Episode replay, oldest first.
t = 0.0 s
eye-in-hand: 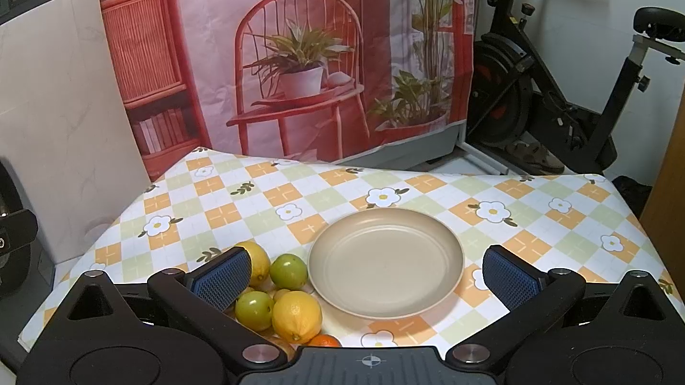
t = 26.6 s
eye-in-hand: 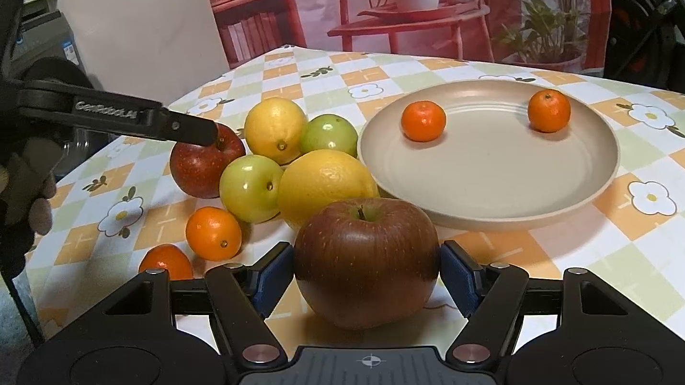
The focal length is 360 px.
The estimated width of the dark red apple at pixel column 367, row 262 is 0.05 metres.
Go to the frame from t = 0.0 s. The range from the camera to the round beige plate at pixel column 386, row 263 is 0.46 metres.
